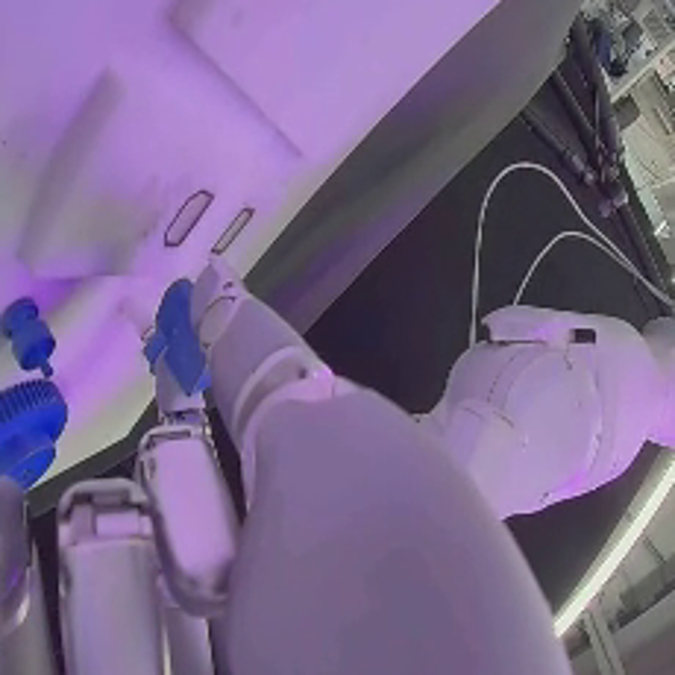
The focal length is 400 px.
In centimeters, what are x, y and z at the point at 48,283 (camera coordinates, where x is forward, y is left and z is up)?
(10.9, 9.4, 1.9)

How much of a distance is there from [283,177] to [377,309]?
0.51 meters

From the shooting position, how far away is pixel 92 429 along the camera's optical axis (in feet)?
0.76

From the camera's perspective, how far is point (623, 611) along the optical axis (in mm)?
2400

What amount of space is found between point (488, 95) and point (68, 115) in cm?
38.9

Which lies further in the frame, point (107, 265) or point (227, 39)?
point (107, 265)

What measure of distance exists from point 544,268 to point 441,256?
0.20 meters

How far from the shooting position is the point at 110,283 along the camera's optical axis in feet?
0.47

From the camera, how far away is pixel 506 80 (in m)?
0.37

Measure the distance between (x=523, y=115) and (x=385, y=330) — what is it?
1.284ft

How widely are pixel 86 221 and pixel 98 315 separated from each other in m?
0.06

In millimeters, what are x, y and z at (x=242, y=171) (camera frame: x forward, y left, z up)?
(153, 36, 54)

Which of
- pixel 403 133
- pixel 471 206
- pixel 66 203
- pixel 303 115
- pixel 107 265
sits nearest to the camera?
pixel 66 203

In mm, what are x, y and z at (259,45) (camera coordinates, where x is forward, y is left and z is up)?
(105, 20, 68)

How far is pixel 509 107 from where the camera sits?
494 millimetres

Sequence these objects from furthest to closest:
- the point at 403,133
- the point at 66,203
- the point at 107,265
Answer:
1. the point at 403,133
2. the point at 107,265
3. the point at 66,203

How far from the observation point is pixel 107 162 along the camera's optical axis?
0.307 feet

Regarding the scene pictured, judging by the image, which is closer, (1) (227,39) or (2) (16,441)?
(1) (227,39)

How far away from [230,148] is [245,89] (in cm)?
2.5

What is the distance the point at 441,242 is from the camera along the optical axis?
66.8cm

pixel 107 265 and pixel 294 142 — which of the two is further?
pixel 294 142

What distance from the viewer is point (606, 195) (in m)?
0.61

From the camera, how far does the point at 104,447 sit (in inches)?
11.08
